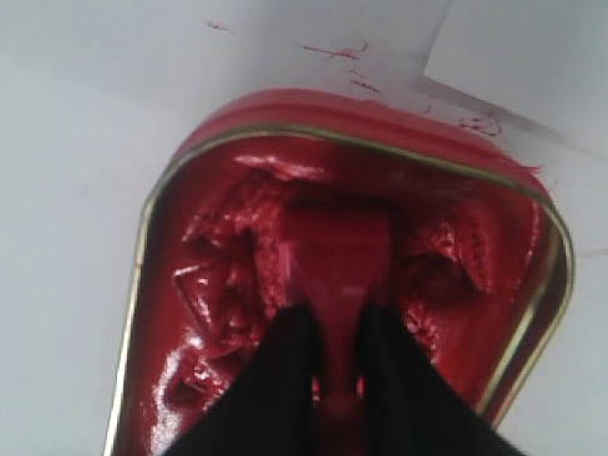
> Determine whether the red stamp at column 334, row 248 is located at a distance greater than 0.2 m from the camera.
No.
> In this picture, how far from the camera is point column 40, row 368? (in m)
Approximately 0.185 m.
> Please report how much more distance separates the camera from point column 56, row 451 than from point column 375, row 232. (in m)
Approximately 0.080 m.
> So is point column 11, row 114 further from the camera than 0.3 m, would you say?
No.
